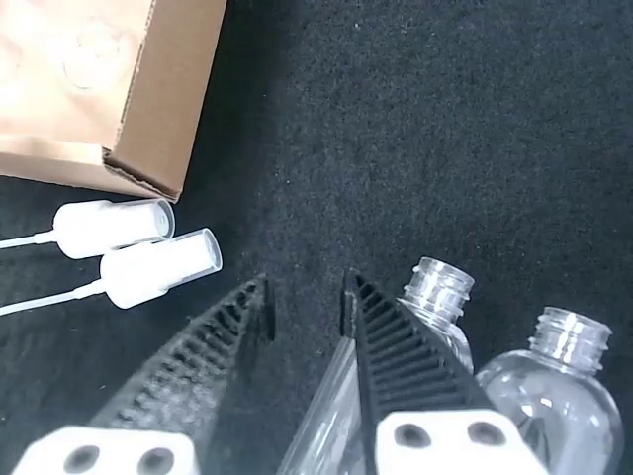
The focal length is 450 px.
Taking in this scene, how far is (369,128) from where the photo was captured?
220 mm

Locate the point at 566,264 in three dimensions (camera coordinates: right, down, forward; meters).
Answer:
(0.112, 0.014, 0.197)

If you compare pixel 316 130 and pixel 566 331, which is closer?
pixel 566 331

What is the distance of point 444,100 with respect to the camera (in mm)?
215

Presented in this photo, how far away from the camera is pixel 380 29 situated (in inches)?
9.04

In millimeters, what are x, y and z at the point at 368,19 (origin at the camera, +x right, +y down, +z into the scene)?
(30, -111, 232)

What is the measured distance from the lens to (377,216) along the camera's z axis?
0.211 m

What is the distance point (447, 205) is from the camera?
0.208 meters

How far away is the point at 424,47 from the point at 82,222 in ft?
0.604

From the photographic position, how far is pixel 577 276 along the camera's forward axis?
7.72 inches

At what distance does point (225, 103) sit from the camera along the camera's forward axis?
0.238 metres

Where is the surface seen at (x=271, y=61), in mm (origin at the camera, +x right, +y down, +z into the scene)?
(-21, -91, 238)

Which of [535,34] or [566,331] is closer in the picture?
[566,331]

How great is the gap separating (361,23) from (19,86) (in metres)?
0.189

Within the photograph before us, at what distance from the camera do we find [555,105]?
8.03 inches

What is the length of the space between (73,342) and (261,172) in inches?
4.99

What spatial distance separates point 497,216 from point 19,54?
0.879 ft

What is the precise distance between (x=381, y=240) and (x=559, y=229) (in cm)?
7.6

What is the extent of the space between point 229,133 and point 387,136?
0.082 m

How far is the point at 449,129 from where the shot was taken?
0.696 feet
